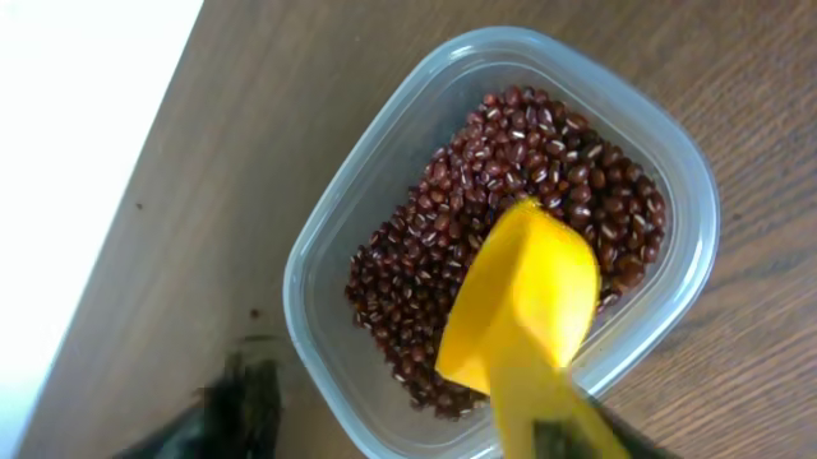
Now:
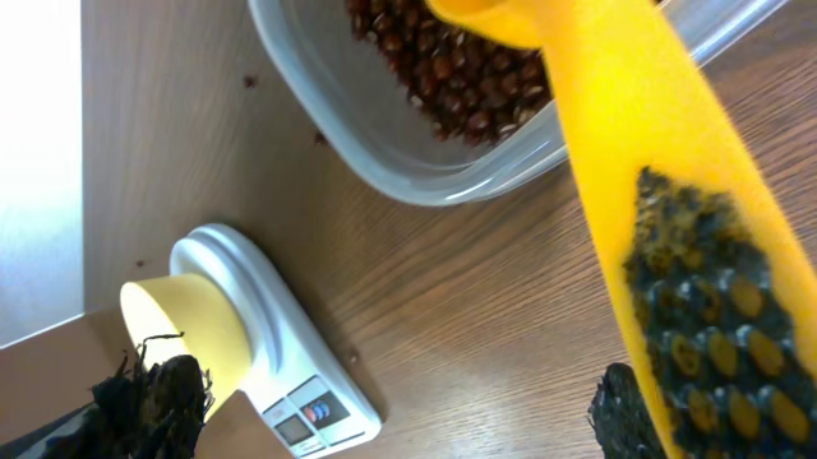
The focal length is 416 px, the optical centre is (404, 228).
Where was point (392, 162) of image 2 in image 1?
[382, 434]
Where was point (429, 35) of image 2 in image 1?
[408, 328]
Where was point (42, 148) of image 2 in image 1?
[25, 342]
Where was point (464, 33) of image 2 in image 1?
[433, 334]
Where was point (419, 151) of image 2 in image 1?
[402, 422]
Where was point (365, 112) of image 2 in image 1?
[362, 390]
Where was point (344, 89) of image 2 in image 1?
[347, 371]
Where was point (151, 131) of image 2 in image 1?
[147, 336]
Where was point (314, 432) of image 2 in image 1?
out of view
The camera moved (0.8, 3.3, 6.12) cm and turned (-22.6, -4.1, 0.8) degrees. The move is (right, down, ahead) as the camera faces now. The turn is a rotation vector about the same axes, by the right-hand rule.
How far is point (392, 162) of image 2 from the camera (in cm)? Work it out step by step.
Same point in image 1: (382, 434)
Lens distortion: small
With the camera's turn undone = (382, 434) rotated by (22.6, 4.1, -0.8) degrees = (414, 255)
Disparity in y = 255 - 162 = 93 px
Pixels from centre = 255 - 228 = 27 px
Depth = (focal length * move down - pixels from centre * move ahead) / disparity = (416 * 3.3 - 27 * 6.12) / 93 = (1372.8 - 165.24) / 93 = 1207.56 / 93 = 13.0 cm
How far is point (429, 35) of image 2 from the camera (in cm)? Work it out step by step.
Same point in image 1: (408, 328)
Lens distortion: small
With the camera's turn undone = (408, 328) rotated by (22.6, 4.1, -0.8) degrees = (438, 161)
Disparity in y = 161 - 35 = 126 px
Pixels from centre = 161 - 228 = -67 px
Depth = (focal length * move down - pixels from centre * move ahead) / disparity = (416 * 3.3 - (-67) * 6.12) / 126 = (1372.8 - (-410.04)) / 126 = 1782.84 / 126 = 14.1 cm
